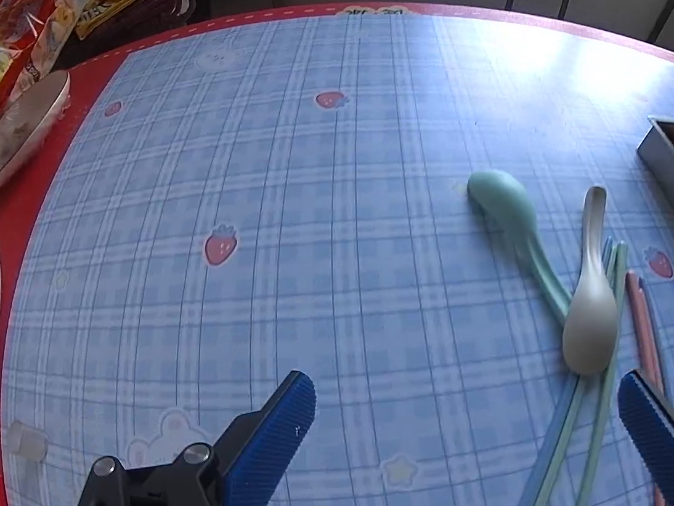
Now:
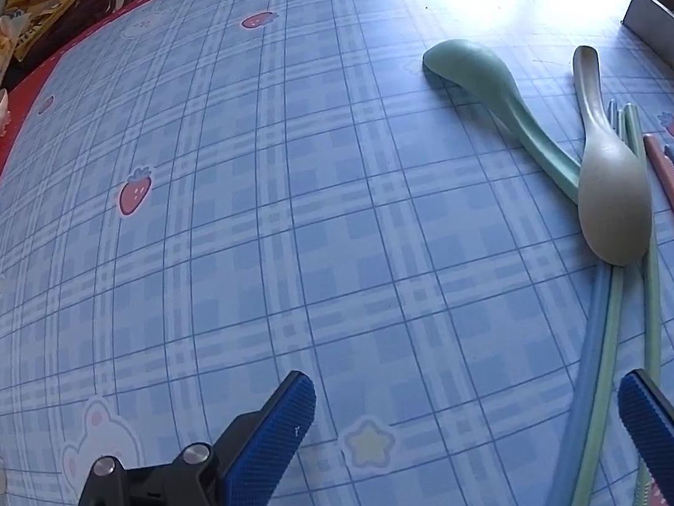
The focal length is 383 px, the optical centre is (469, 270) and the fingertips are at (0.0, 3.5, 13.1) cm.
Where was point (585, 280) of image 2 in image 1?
[558, 383]
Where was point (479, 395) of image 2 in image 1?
[476, 450]
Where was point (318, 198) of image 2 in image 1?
[380, 295]
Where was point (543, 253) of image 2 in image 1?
[533, 360]
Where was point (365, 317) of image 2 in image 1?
[408, 388]
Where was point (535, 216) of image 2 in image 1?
[532, 332]
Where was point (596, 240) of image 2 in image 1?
[571, 356]
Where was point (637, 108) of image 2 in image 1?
[628, 246]
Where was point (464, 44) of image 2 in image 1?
[503, 180]
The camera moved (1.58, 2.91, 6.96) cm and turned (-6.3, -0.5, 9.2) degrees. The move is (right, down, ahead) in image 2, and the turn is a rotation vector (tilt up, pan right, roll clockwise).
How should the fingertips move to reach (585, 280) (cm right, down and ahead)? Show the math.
In image 1: (558, 383)
Lens distortion: too large to triangulate
Depth by eye ≈ 15.3 cm
Right of the camera ≈ 4.8 cm
Down from the camera ≈ 0.4 cm
From the fingertips = (right, down, depth) - fingertips = (4.8, 0.4, 15.3) - (0.0, 3.5, 13.1) = (4.8, -3.1, 2.2) cm
Would closing now pinch that exact spot? no
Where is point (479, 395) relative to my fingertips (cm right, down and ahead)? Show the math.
In image 1: (476, 450)
Lens distortion: too large to triangulate
Depth by eye ≈ 13.0 cm
Right of the camera ≈ 0.4 cm
Down from the camera ≈ 4.4 cm
From the fingertips = (right, down, depth) - fingertips = (0.4, 4.4, 13.0) - (0.0, 3.5, 13.1) = (0.4, 0.9, -0.1) cm
Would closing now pinch that exact spot? yes
